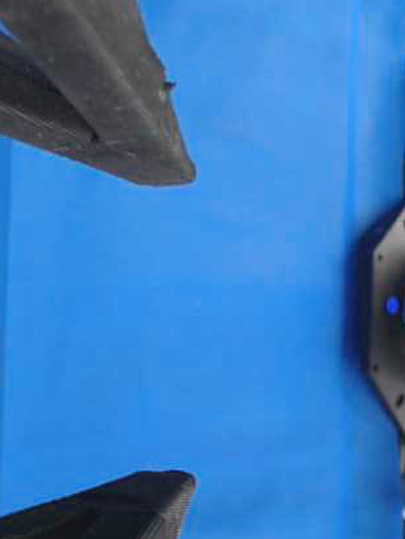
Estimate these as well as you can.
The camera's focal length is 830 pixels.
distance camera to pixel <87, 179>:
45.5 cm
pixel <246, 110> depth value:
52.7 cm
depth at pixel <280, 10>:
54.5 cm
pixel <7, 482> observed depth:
42.4 cm
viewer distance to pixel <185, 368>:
49.7 cm
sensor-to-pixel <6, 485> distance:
42.4 cm
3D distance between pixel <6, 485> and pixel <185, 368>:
12.8 cm
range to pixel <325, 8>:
57.1 cm
